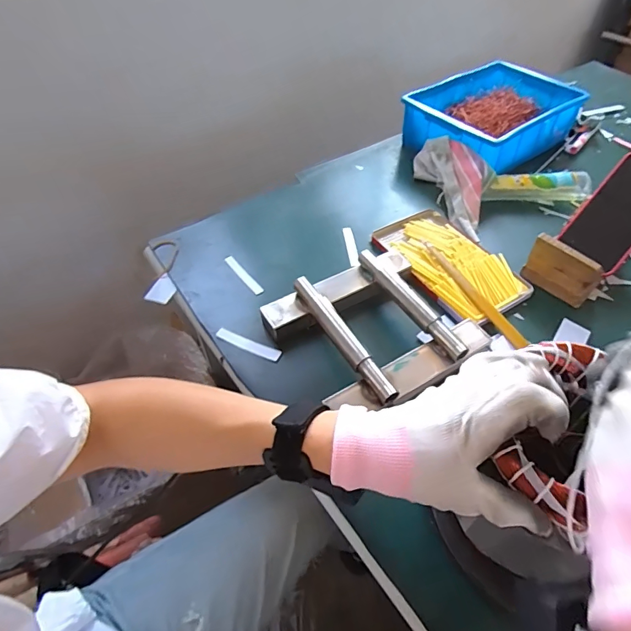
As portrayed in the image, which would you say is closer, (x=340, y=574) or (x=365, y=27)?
(x=340, y=574)

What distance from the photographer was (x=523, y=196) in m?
0.64

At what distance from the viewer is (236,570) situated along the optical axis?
1.676 feet

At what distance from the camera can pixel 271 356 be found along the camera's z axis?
0.48 meters

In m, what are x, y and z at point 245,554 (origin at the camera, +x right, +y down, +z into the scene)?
(-0.080, 0.280, 0.521)

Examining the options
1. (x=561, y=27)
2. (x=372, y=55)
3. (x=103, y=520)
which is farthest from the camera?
(x=561, y=27)

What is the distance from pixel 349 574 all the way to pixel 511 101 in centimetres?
101.3

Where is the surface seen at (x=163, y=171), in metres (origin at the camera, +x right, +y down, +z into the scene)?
(-0.449, -0.431, 1.316)

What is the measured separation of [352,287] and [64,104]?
105.3 cm

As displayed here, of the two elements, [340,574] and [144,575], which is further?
[340,574]

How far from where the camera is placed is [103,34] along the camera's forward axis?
965 millimetres

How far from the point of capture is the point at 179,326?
89.4 cm

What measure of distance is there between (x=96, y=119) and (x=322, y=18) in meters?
0.65

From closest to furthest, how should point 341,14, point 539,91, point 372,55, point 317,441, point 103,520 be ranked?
point 317,441
point 103,520
point 539,91
point 341,14
point 372,55

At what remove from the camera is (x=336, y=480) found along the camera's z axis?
28.8 cm

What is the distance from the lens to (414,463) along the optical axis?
26.3 centimetres

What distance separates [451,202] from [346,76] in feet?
2.72

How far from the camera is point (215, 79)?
3.921 feet

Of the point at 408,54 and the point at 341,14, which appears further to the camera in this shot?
the point at 408,54

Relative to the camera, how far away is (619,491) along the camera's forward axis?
17.6 centimetres

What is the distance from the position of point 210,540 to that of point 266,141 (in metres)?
1.21

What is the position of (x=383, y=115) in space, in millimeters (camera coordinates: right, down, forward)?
(226, -659, 1399)

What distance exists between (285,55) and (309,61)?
0.07m
